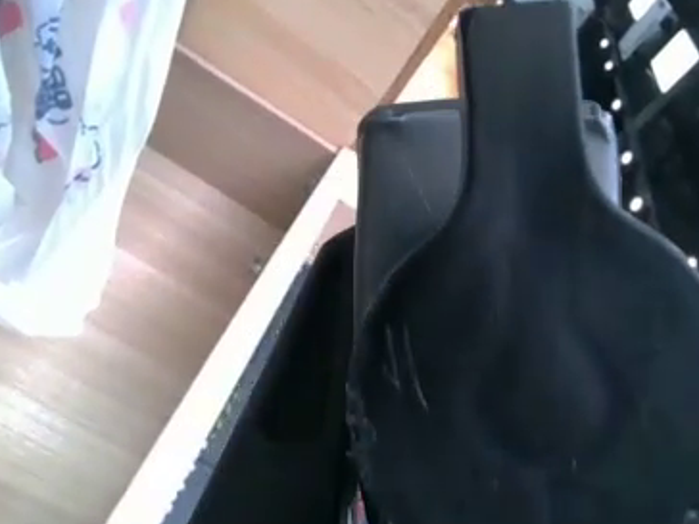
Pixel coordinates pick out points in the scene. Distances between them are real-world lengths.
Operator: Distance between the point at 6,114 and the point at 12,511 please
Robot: 29.3 cm
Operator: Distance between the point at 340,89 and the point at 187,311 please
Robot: 31.5 cm
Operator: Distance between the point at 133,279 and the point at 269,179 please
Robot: 22.0 cm
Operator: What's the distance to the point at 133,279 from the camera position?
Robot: 68.8 cm
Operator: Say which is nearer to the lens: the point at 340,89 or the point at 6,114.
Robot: The point at 6,114
